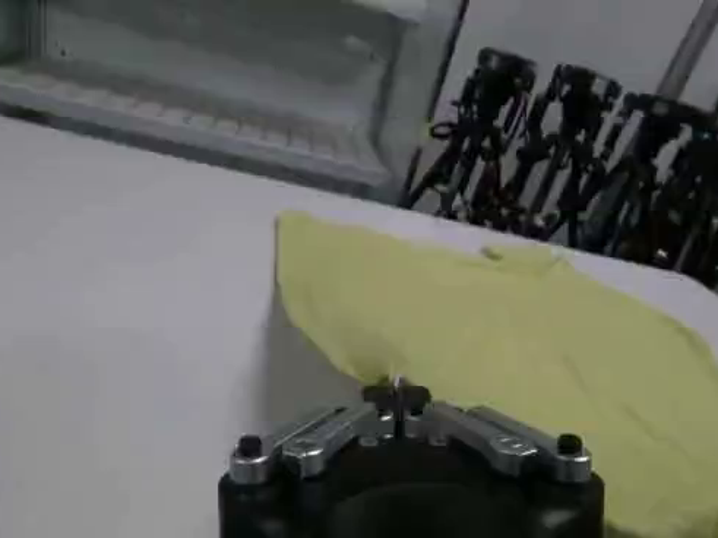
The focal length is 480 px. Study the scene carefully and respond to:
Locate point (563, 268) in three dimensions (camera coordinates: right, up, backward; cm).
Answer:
(29.0, 0.1, -67.7)

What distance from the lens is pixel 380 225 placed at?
0.654 metres

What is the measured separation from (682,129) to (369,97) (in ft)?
2.955

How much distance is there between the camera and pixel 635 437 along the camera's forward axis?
38.3cm

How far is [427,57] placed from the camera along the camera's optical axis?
105.5 cm

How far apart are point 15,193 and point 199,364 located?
293 millimetres

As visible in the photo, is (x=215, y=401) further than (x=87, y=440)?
Yes

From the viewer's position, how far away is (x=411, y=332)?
430 mm

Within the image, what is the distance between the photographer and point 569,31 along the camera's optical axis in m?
1.644

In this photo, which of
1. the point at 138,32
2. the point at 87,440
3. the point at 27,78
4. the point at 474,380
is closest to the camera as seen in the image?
the point at 87,440

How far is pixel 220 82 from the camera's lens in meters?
1.359

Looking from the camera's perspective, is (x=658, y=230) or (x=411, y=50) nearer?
(x=411, y=50)

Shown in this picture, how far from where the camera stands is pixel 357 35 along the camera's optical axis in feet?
4.452

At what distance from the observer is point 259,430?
0.302 metres

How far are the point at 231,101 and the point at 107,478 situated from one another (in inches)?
49.34

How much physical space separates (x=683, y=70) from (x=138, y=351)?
6.877 feet

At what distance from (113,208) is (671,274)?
87.2cm

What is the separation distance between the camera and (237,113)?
4.130 ft

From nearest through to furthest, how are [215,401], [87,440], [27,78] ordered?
[87,440]
[215,401]
[27,78]

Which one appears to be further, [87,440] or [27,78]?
[27,78]

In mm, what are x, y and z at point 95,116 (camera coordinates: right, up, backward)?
(-553, 321, -1019)

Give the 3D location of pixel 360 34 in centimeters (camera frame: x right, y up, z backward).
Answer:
(0.4, 65.7, -135.6)

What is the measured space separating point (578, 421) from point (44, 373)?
0.385m
